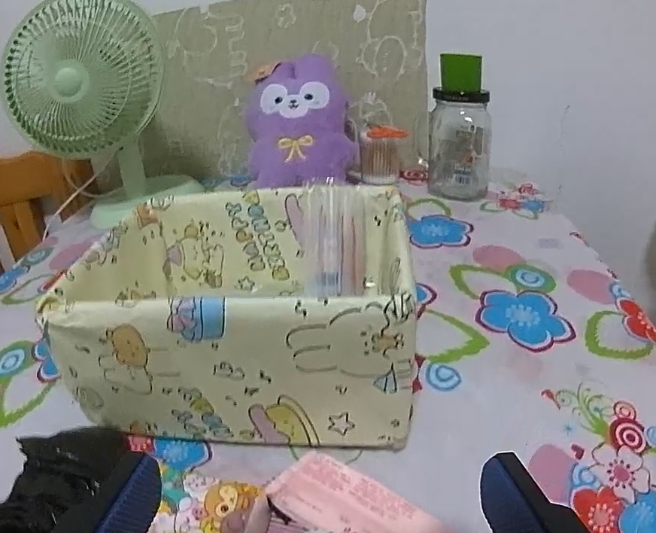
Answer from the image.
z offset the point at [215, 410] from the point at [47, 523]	3.4 inches
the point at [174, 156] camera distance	28.3 inches
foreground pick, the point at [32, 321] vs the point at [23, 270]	The point at [32, 321]
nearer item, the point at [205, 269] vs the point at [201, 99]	The point at [205, 269]
